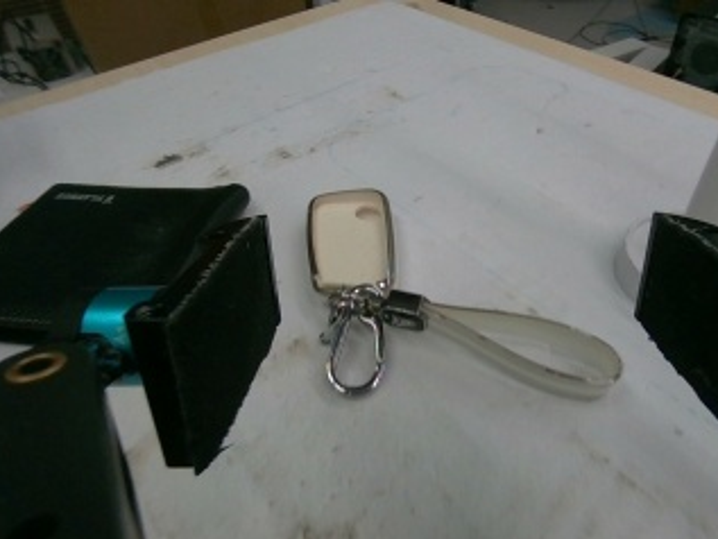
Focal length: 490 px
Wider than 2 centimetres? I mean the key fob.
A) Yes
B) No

A

